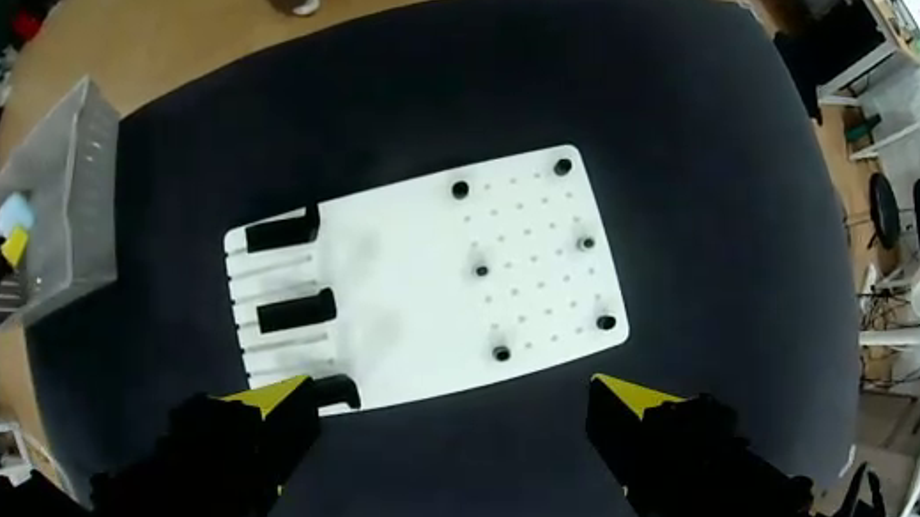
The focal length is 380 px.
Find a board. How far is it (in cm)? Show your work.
Pixel: (423, 282)
Endpoints: (396, 182), (449, 393)
Apparent size = √((449 - 396)² + (393 - 182)²) = 218 px
True size ≈ 16.0 cm
Depth = focal length · true size / apparent size = 380 · 16.0 / 218 = 27.9 cm
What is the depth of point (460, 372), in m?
0.26
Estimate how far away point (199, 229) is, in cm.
27.2
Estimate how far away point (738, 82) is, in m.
0.31
